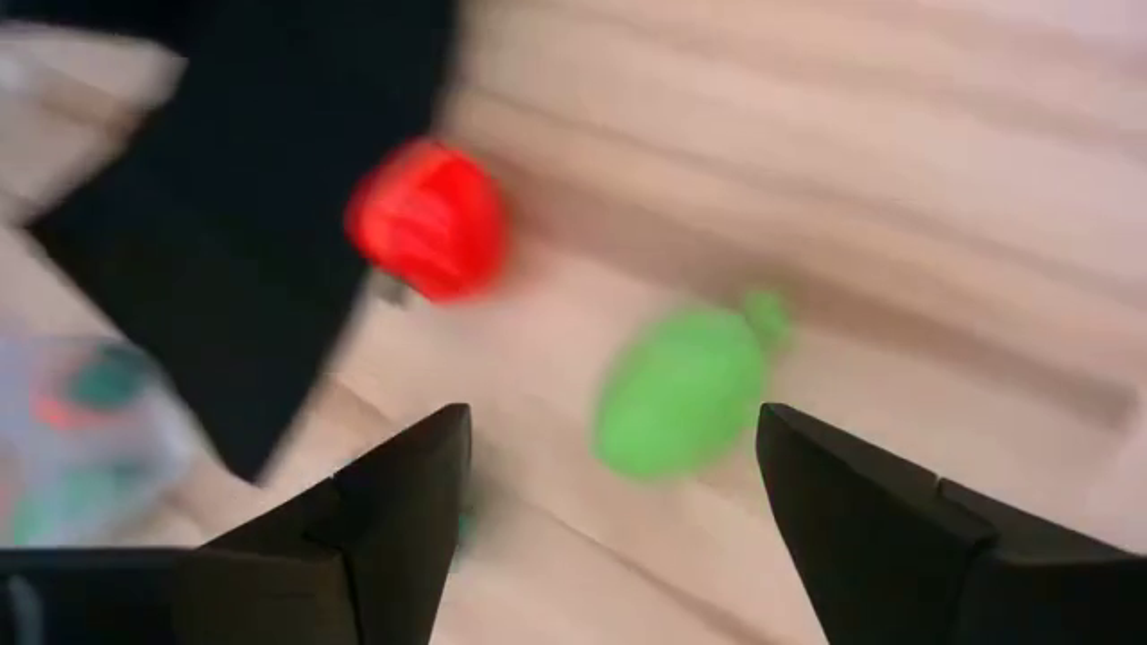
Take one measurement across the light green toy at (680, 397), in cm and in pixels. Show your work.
Real span ≈ 6.2 cm
Endpoints: (651, 479), (713, 307)
Span in pixels = √((713 − 651)² + (479 − 307)²) = 183 px
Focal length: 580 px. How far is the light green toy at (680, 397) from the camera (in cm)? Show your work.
Distance = focal length × real span ÷ span in pixels = 580 × 6.2 ÷ 183 = 19.7 cm
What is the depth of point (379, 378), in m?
0.294
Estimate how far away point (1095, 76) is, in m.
0.167
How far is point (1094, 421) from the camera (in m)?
0.176
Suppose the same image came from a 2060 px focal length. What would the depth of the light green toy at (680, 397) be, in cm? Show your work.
Distance = focal length × real span ÷ span in pixels = 2060 × 6.2 ÷ 183 = 69.8 cm
